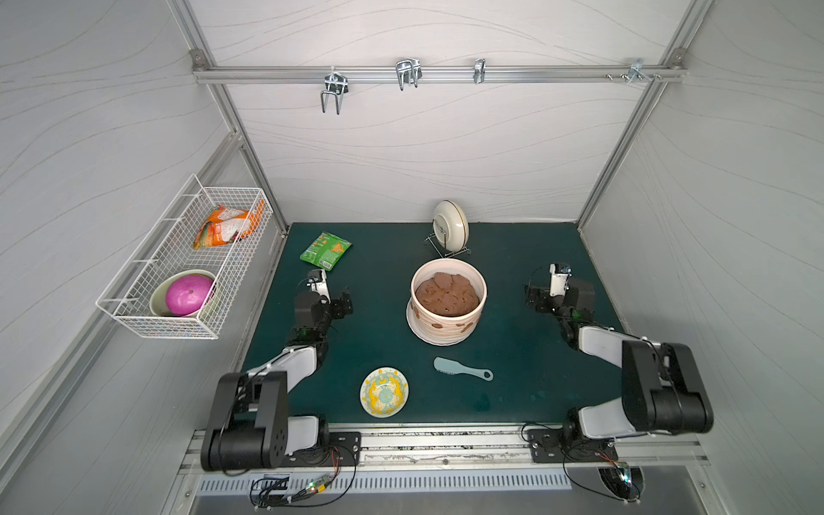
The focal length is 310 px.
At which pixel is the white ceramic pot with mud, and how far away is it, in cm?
(447, 301), 89.0 cm
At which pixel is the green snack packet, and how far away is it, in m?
(326, 251), 1.115 m
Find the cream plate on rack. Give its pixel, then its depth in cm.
(450, 228), 101.2 cm
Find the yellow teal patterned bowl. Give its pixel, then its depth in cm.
(383, 390), 83.1 cm
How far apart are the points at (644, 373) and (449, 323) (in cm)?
42.6
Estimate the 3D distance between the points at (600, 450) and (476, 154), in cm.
85.0
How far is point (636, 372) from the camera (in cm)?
46.7
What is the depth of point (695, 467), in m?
0.731
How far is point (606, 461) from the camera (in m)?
0.738
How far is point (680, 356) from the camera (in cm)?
47.6
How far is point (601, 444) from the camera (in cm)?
68.1
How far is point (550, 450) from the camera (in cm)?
74.6
